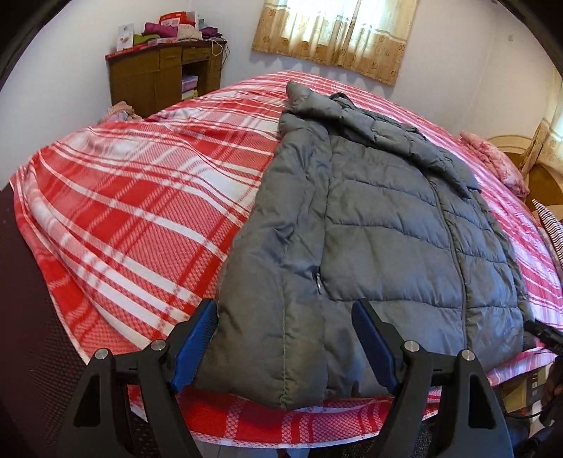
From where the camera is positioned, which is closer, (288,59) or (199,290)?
(199,290)

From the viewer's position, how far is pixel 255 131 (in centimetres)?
28.4

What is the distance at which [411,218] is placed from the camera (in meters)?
0.21

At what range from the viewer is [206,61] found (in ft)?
4.46

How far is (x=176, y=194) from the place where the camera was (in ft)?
0.55

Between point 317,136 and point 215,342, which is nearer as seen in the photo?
point 215,342

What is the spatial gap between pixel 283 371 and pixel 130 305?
98 mm

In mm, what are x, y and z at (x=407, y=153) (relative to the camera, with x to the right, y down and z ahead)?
(197, -140, 288)

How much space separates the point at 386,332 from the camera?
3.05 inches

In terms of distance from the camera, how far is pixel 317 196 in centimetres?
19.9

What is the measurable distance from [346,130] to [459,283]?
0.26 metres

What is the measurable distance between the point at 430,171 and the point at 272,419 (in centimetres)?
38.0

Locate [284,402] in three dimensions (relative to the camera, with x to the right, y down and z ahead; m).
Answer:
(0.000, 0.079, 0.084)

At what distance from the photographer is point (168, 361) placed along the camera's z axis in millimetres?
62

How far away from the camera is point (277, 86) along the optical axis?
1.882 feet

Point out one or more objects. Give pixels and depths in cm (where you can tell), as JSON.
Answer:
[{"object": "wooden desk", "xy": [159, 74], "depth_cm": 92.9}, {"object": "red plaid bed", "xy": [140, 211], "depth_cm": 15.0}, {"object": "pink pillow", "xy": [492, 158]}, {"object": "wooden headboard", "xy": [541, 176]}, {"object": "grey puffer jacket", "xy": [368, 229], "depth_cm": 18.6}]

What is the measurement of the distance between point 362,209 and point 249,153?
14.9cm

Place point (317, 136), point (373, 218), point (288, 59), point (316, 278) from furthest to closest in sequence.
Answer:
point (288, 59) > point (317, 136) > point (373, 218) > point (316, 278)
